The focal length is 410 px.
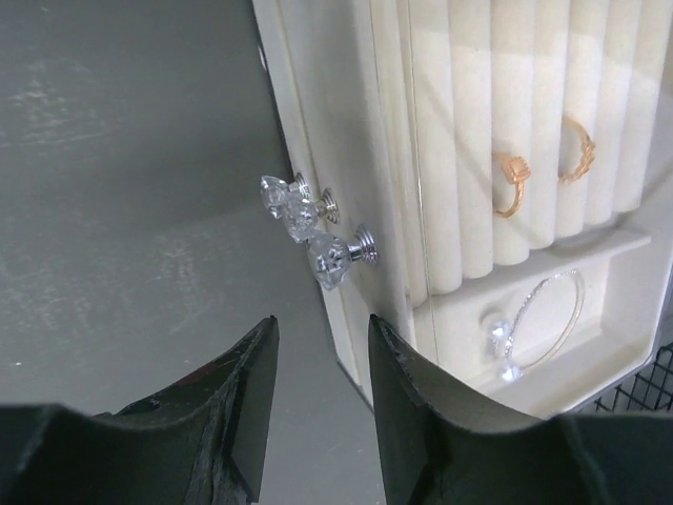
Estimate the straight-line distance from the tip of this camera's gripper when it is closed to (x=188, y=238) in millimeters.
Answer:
79

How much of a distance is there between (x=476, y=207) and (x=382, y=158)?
0.092 metres

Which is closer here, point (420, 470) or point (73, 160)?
point (420, 470)

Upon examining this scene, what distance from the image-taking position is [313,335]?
0.791 feet

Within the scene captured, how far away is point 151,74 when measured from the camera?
155 mm

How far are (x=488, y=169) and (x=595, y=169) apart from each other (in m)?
0.078

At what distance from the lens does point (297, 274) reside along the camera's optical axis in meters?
0.219

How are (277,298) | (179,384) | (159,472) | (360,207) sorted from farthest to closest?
(277,298)
(360,207)
(179,384)
(159,472)

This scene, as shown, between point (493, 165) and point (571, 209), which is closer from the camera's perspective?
point (493, 165)

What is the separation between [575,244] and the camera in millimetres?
247

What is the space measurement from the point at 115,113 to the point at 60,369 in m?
0.119

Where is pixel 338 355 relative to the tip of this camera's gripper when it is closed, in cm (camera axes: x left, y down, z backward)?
(-0.5, 4.1, -10.7)

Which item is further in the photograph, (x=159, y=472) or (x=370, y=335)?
(x=370, y=335)

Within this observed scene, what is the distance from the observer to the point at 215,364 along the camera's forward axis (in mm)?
93

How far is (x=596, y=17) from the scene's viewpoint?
18.8cm

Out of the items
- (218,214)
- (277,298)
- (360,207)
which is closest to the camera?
(360,207)

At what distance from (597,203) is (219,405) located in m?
0.245

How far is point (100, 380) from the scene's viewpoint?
197 millimetres

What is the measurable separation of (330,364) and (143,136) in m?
0.166

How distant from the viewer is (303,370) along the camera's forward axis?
24.9cm

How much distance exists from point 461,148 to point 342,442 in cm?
21.7

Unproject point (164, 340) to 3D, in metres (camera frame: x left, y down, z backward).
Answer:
(0.085, 0.042, -0.202)

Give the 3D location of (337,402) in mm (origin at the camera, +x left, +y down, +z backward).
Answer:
(0, 97, -274)

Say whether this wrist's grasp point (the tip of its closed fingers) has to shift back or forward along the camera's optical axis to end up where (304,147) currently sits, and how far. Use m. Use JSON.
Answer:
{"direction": "forward", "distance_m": 0.020}

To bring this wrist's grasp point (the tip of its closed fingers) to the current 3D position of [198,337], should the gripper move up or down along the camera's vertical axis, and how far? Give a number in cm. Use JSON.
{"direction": "down", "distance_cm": 2.1}

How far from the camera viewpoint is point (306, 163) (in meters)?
0.172

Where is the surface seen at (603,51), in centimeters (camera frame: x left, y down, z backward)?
(-12.8, -9.9, -19.6)
